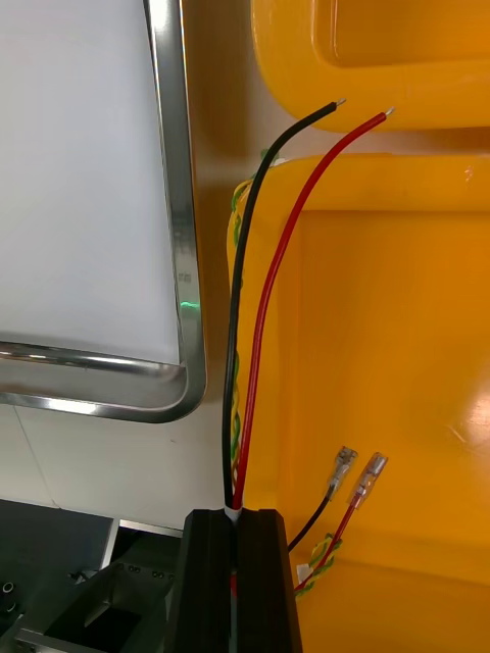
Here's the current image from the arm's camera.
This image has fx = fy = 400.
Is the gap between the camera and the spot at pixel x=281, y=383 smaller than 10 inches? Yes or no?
yes
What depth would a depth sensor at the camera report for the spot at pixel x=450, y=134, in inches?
~6.3 inches
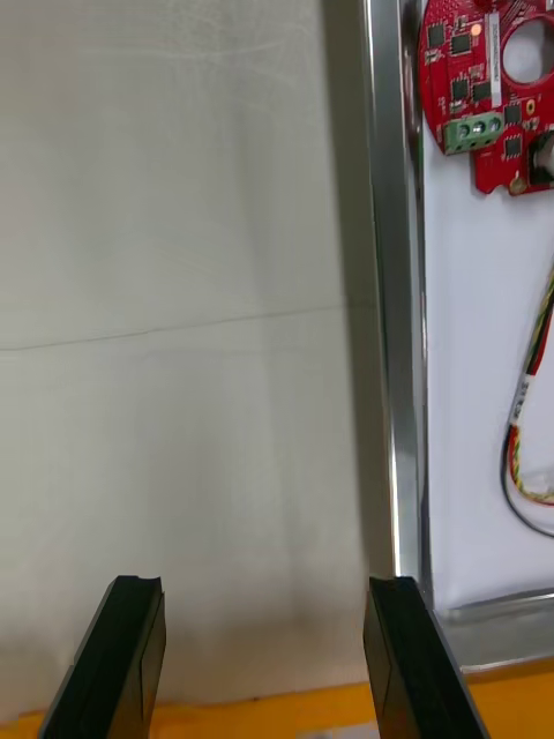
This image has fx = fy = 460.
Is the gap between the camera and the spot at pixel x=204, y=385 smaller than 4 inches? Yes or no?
no
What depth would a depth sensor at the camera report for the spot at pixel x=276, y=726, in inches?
~9.2 inches
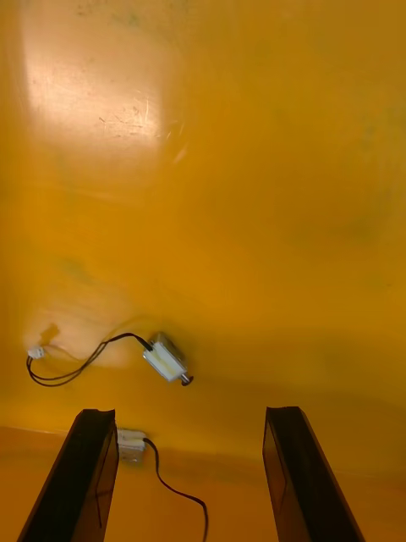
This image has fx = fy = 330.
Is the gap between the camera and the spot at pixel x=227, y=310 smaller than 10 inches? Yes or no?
yes
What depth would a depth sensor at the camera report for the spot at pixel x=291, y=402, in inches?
~6.9 inches
